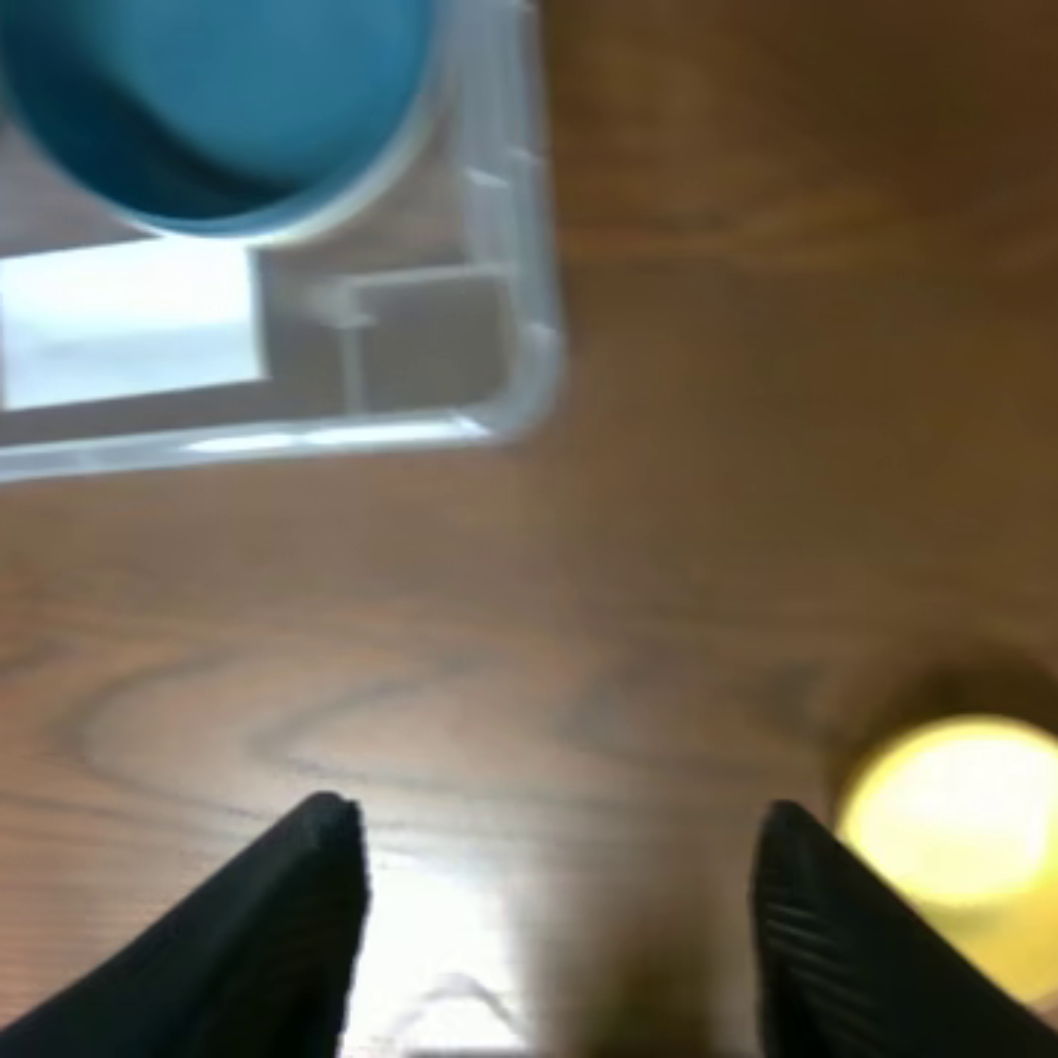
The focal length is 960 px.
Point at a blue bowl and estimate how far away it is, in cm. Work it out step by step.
Position in the image: (218, 113)
Edges: (16, 120), (418, 120)
Size in pixels = 418 - 16 = 402 px
True size ≈ 14.9 cm
Distance from the camera = focal length · true size / size in pixels = 960 · 14.9 / 402 = 35.6 cm
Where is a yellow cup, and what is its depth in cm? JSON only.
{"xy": [977, 818], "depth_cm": 43.3}
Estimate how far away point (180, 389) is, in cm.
44.0
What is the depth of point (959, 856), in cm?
43.4
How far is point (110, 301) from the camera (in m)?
0.441
